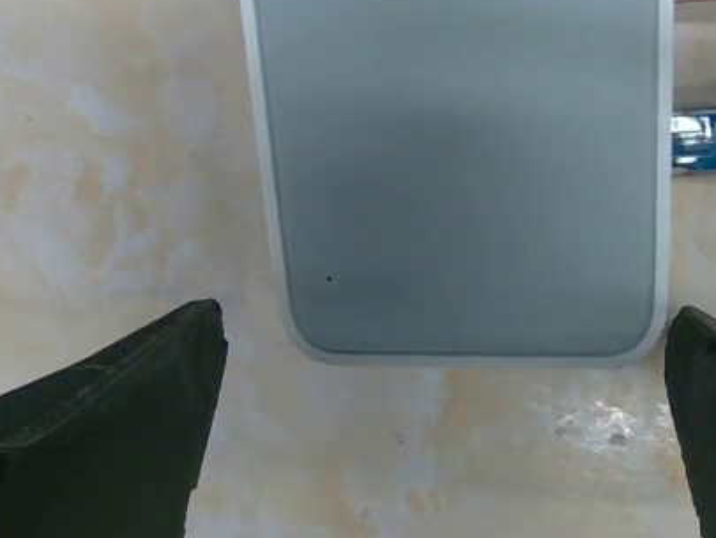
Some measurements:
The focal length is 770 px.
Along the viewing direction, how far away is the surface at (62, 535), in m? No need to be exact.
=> Roughly 0.09 m.
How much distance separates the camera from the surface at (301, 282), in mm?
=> Its depth is about 141 mm.
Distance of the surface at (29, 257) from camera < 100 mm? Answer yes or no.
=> No
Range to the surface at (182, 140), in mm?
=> 162 mm or so.
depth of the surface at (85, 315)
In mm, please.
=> Somewhere near 182 mm.
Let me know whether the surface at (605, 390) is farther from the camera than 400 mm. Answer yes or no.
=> No
